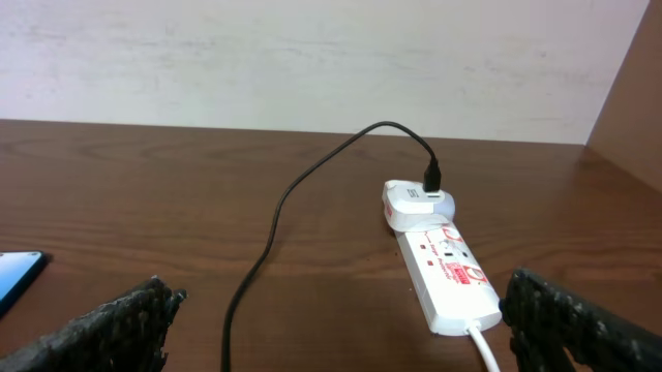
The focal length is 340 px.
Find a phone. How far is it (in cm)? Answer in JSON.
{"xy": [22, 264], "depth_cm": 30.4}
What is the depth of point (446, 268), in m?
0.310
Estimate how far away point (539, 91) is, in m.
0.605
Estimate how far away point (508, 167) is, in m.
0.558
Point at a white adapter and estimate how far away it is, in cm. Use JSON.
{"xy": [458, 298], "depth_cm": 28.1}
